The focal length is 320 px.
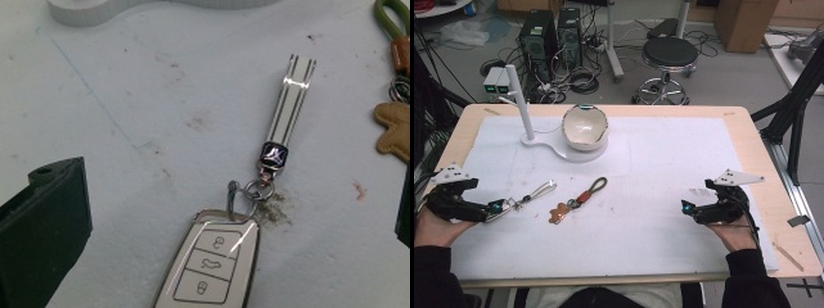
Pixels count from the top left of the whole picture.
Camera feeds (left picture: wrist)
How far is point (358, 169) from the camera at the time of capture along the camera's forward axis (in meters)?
0.20

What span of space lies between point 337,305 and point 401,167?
0.317 ft

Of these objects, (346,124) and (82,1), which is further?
(82,1)

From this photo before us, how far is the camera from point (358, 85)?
0.23 meters

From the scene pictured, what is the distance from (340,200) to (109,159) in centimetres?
13.8

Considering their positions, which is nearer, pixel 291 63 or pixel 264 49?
pixel 291 63

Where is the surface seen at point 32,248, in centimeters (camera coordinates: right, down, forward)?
(-3.6, 2.0, 6.7)

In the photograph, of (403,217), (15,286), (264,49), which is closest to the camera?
(15,286)

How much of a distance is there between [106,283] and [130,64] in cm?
15.1

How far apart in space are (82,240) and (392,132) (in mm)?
196

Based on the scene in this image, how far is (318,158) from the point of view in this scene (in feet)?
0.65

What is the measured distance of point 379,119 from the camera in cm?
21.1

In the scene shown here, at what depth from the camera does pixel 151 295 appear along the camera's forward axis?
155 millimetres

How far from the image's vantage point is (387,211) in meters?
0.18

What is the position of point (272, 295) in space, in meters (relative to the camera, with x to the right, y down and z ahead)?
(0.033, 0.069, 0.156)

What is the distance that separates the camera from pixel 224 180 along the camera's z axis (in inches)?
7.42

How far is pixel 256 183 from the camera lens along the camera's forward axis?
0.605 ft
